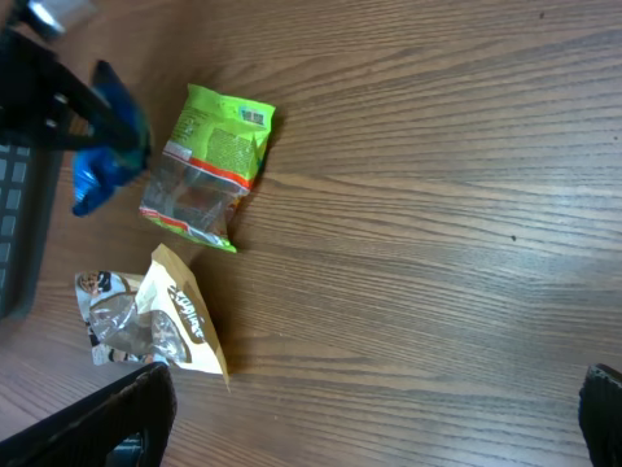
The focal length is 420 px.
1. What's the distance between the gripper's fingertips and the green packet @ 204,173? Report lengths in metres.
Around 0.400 m
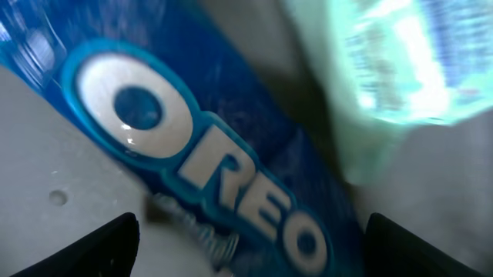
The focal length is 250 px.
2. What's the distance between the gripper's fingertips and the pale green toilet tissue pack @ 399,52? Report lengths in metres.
Around 0.075 m
